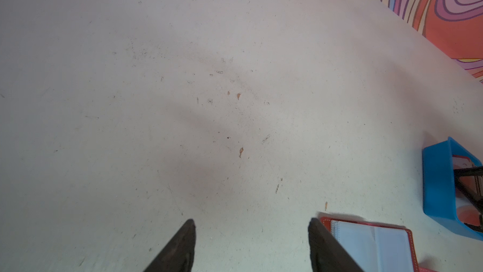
[request] How far forward is the blue tray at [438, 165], measured from the fingertips along where the gripper points? Measure in meters.
[reply] 0.163 metres
[request] Which way is the blue tray from the fingertips, left or right, and how far? Measure in meters.
[reply] Right 0.294 metres
